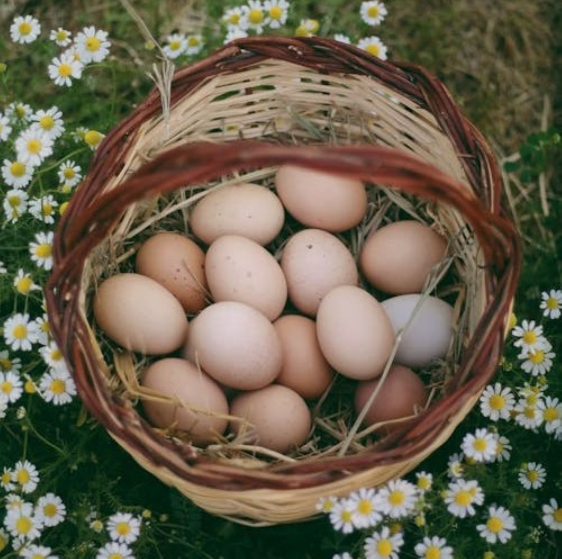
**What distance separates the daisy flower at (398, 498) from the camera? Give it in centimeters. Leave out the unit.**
70.9

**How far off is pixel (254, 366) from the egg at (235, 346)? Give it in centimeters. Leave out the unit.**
1.7

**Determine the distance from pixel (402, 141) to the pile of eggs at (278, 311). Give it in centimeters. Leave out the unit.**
13.9

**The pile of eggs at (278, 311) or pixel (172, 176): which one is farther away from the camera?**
pile of eggs at (278, 311)

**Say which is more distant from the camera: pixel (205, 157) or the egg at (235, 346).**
egg at (235, 346)

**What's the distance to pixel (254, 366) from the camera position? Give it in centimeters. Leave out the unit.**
75.8

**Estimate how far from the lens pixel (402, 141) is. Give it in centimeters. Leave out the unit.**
81.9

